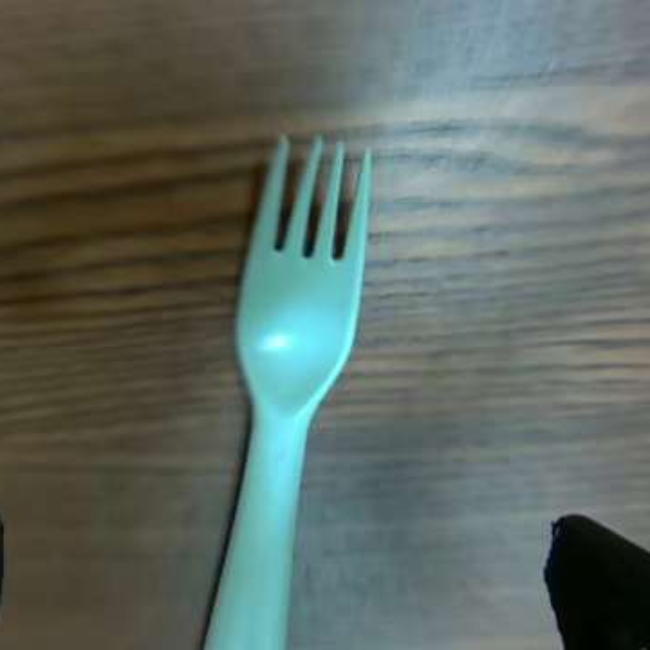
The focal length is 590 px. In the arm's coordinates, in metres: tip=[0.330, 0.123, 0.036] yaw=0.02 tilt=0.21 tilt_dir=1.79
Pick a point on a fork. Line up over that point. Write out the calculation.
Fork: at (298, 333)
Going straight down, the gripper lands at: (283, 436)
Error right in the image ≈ 0.002 m
Error up in the image ≈ 0.024 m
Image right, in the arm's axes = (cos(yaw), sin(yaw)) = (cos(0.02), sin(0.02)) = (1.000, 0.020)
Image up, in the arm's axes = (-sin(yaw), cos(yaw)) = (-0.020, 1.000)
Move = error right × image right + error up × image up = 0.002 × (1.000, 0.020) + 0.024 × (-0.020, 1.000) = (0.002, 0.024) m
Goal = tip + move = (0.330, 0.123) + (0.002, 0.024) = (0.332, 0.147) m
Distance to move = √(0.002² + 0.024²) = 0.024 m
Lined up to begin with (within 0.02 m)? 0.024 ≥ 0.02, so no
